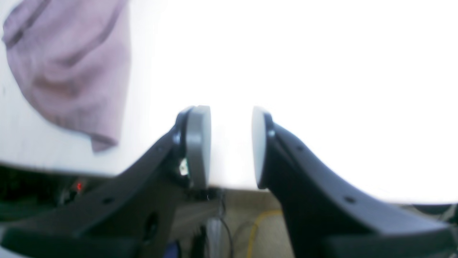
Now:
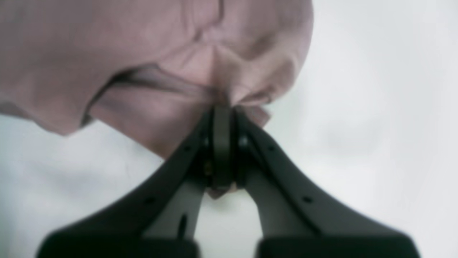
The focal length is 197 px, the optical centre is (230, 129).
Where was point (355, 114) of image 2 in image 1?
out of view
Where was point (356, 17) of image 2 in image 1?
out of view
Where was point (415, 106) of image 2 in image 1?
out of view
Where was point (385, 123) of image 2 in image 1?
out of view
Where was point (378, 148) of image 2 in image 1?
out of view
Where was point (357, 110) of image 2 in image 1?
out of view
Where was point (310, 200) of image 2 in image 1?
on the gripper
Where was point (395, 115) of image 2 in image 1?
out of view
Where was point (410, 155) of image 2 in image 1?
out of view
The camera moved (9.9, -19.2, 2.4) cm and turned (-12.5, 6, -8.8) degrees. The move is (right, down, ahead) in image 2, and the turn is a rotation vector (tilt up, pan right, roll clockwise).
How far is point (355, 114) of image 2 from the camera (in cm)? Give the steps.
Same point in image 1: out of view, so can't triangulate
Estimated depth ≈ 15.7 cm
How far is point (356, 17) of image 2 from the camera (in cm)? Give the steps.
Same point in image 1: out of view, so can't triangulate
Estimated depth ≈ 16.4 cm
